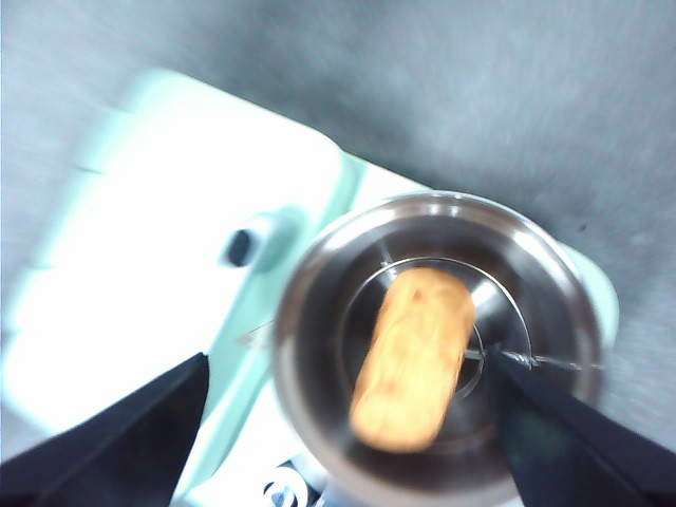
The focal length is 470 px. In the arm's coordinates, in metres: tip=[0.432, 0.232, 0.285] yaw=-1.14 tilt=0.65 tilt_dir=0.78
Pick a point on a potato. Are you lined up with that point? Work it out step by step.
Potato: at (407, 379)
Where the gripper would land, going straight down: (403, 366)
Offset right in the image ≈ 0.002 m
Offset up in the image ≈ -0.006 m
Image right, in the arm's axes = (cos(yaw), sin(yaw)) = (cos(-1.14), sin(-1.14)) = (0.418, -0.909)
Image up, in the arm's axes = (-sin(yaw), cos(yaw)) = (0.909, 0.418)
Move = offset right × image right + offset up × image up = 0.002 × (0.418, -0.909) + (-0.006) × (0.909, 0.418) = (-0.005, -0.004) m
Goal = tip + move = (0.432, 0.232) + (-0.005, -0.004) = (0.427, 0.228) m
Distance to move = √((-0.005)² + (-0.004)²) = 0.006 m
Lined up (within 0.02 m)? 0.006 < 0.02, so yes
